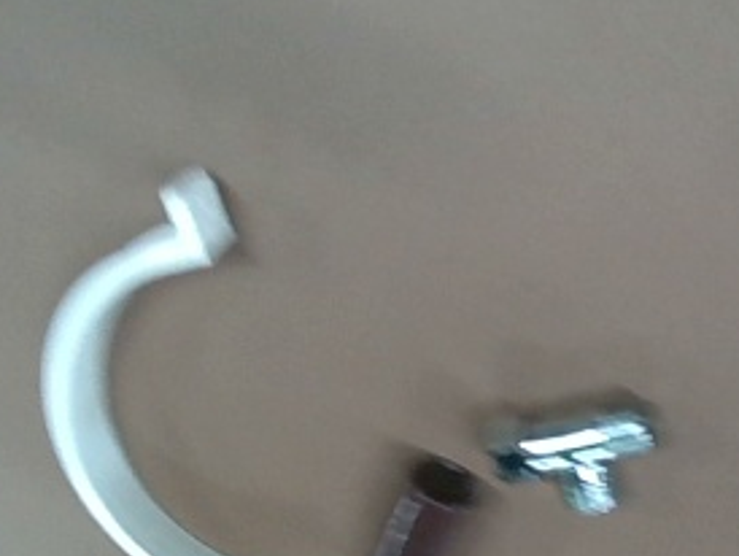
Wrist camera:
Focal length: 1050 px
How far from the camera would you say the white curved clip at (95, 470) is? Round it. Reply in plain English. Seen from the camera, the white curved clip at (95, 470) lies at a depth of 45 cm.
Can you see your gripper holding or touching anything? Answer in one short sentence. No, I can't clearly see my gripper holding or touching anything.
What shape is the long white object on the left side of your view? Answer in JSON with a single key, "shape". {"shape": "curved arc with a blocky end"}
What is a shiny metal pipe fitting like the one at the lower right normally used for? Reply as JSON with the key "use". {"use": "joining pipes or tubes together"}
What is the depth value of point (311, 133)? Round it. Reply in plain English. The distance from the camera to point (311, 133) comes out to 39 cm.
